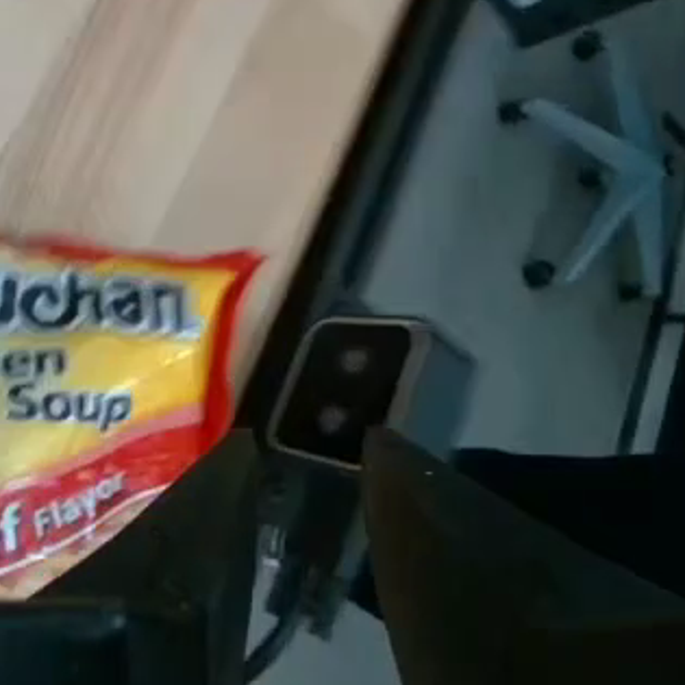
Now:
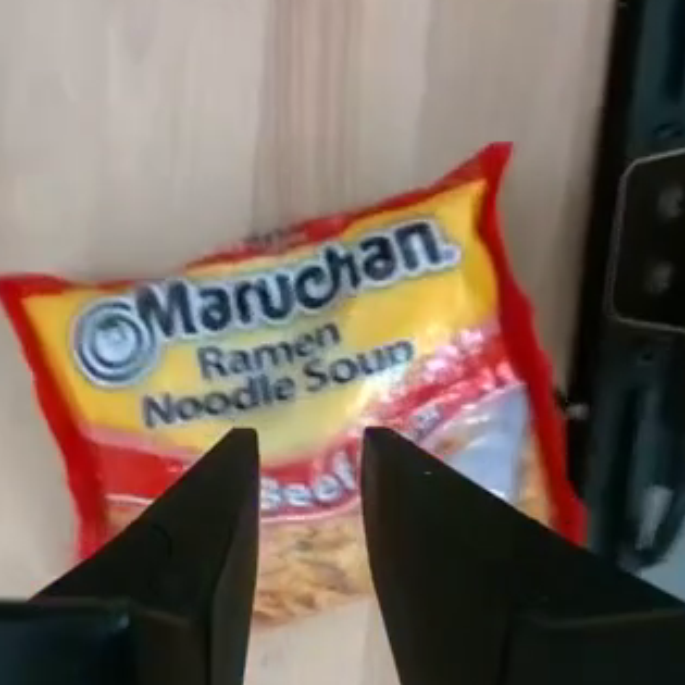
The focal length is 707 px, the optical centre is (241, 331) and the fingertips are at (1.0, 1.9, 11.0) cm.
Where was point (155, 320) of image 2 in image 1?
out of view
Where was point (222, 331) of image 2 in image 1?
out of view
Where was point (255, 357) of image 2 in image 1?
out of view
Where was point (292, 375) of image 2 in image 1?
out of view
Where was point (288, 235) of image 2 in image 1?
[28, 242]
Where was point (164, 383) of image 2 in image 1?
out of view
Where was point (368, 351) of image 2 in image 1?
[87, 394]
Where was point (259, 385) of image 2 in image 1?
out of view
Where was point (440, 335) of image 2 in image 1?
[160, 404]
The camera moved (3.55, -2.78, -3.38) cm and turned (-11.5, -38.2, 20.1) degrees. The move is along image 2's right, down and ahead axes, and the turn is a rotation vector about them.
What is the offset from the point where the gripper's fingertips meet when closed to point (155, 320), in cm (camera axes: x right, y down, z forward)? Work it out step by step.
Match in image 1: out of view, so can't triangulate
Depth ≈ 17.9 cm
Right of the camera = (x - centre x) × depth / focal length = (155 - 241) × 17.9 / 707 = -2.2 cm
Down from the camera = (y - centre y) × depth / focal length = (320 - 331) × 17.9 / 707 = -0.3 cm
Offset = (right, down, depth) - fingertips = (-2.2, -0.3, 17.9) - (1.0, 1.9, 11.0) = (-3.2, -2.2, 6.9) cm
Between the fingers? no
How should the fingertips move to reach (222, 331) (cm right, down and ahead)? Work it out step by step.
Match in image 1: out of view, so can't triangulate
Depth ≈ 17.9 cm
Right of the camera = (x - centre x) × depth / focal length = (222 - 241) × 17.9 / 707 = -0.5 cm
Down from the camera = (y - centre y) × depth / focal length = (331 - 331) × 17.9 / 707 = 0.0 cm
Offset = (right, down, depth) - fingertips = (-0.5, 0.0, 17.9) - (1.0, 1.9, 11.0) = (-1.5, -1.9, 6.9) cm
Between the fingers? no
